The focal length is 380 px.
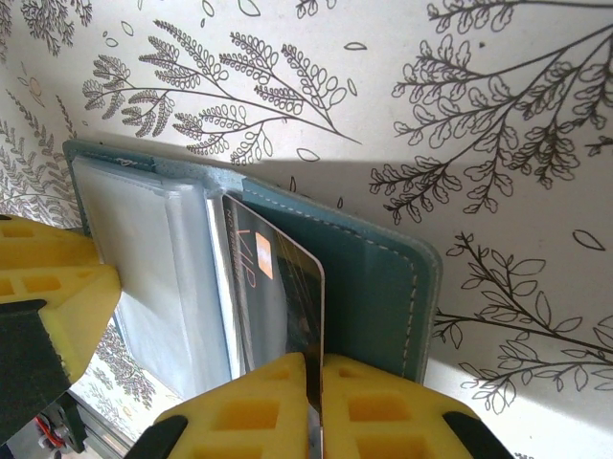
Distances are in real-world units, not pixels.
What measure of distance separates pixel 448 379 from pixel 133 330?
0.441ft

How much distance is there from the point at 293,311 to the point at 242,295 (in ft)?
0.090

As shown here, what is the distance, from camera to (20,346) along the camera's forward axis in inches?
4.32

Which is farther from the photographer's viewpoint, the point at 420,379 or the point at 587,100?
the point at 420,379

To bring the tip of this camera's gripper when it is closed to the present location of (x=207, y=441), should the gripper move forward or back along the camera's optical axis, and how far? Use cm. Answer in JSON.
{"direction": "back", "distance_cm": 3.6}

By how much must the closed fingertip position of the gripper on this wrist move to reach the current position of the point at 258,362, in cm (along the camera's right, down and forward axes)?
(-1.8, 0.8, 2.9)

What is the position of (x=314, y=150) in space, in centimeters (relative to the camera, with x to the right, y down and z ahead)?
(0.1, -1.9, 9.2)

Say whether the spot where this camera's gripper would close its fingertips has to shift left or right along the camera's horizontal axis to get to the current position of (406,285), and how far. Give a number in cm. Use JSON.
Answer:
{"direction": "right", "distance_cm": 2.0}

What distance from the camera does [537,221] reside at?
0.071 meters

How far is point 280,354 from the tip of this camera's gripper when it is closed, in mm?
18

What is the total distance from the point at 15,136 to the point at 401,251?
0.197 meters

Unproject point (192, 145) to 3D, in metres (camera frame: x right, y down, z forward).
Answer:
(-0.036, -0.026, 0.115)

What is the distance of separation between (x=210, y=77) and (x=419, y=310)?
0.081 metres

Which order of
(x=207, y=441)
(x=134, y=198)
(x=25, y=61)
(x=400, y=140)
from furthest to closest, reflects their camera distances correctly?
1. (x=25, y=61)
2. (x=134, y=198)
3. (x=400, y=140)
4. (x=207, y=441)

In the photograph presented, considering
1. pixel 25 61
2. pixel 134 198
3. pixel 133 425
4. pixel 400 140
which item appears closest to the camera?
pixel 400 140

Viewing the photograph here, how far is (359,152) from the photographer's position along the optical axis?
0.086m

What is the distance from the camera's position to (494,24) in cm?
6.3

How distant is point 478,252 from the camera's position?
8.0 centimetres

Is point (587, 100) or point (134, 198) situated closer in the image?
point (587, 100)

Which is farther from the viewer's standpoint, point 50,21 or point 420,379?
point 50,21

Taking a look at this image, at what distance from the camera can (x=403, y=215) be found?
8.6cm

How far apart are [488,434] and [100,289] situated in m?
0.133

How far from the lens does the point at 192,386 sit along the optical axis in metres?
0.144

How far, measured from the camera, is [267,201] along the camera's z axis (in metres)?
0.102

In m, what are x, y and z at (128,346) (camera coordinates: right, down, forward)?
(-0.087, 0.057, 0.179)

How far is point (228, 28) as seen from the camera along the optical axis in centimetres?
9.2

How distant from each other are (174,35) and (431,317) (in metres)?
0.100
